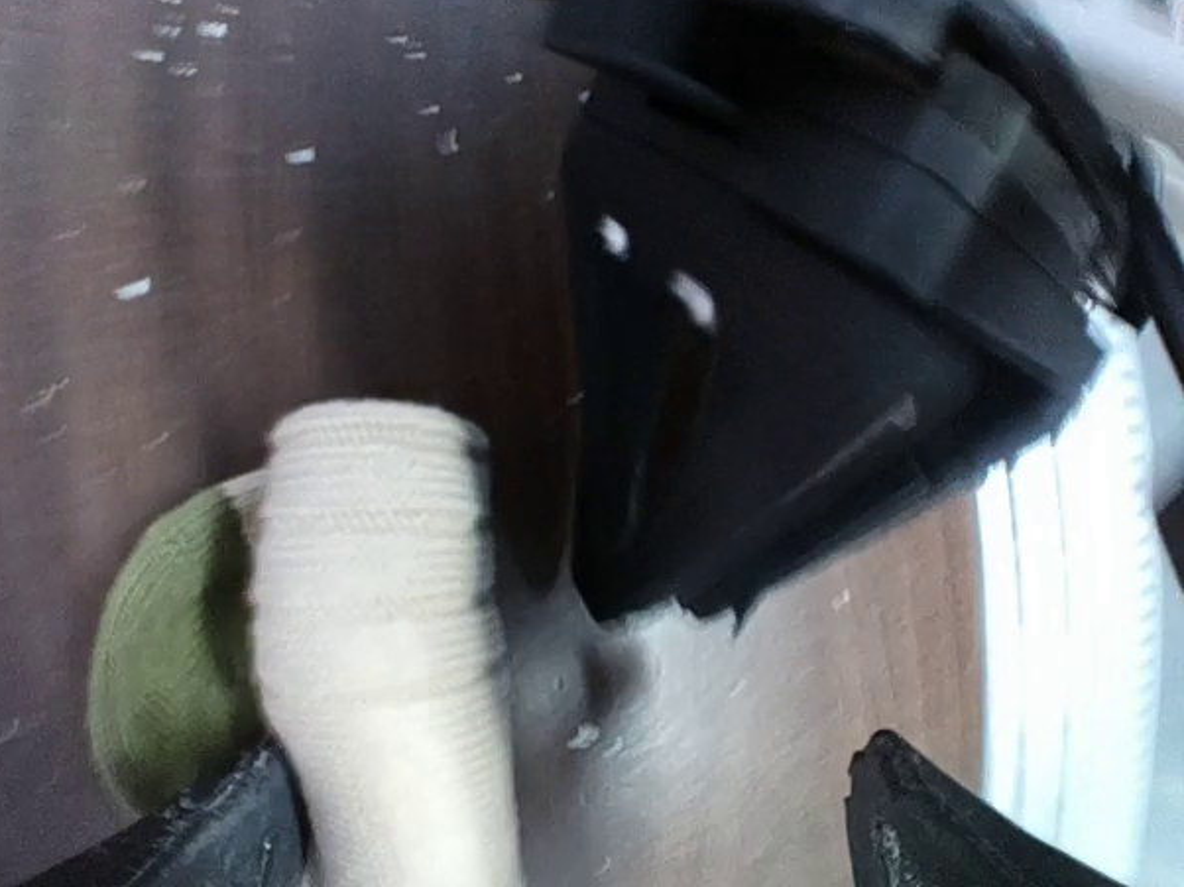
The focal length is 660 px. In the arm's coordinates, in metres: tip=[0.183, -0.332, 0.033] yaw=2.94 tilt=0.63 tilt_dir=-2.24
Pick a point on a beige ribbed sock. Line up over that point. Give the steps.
Beige ribbed sock: at (378, 636)
Spot straight below the gripper: (531, 724)
Gap right in the image ≈ -0.030 m
Gap up in the image ≈ 0.025 m
Image right, in the arm's axes = (cos(yaw), sin(yaw)) = (cos(2.94), sin(2.94)) = (-0.980, 0.200)
Image up, in the arm's axes = (-sin(yaw), cos(yaw)) = (-0.200, -0.980)
Move = gap right * image right + gap up * image up = -0.030 * (-0.980, 0.200) + 0.025 * (-0.200, -0.980) = (0.024, -0.030) m
New position = tip + move = (0.183, -0.332) + (0.024, -0.030) = (0.207, -0.362) m
Distance to move = sqrt(0.024^2 + (-0.030)^2) = 0.038 m
Lined up to begin with (within 0.02 m)? 0.038 >= 0.02, so no
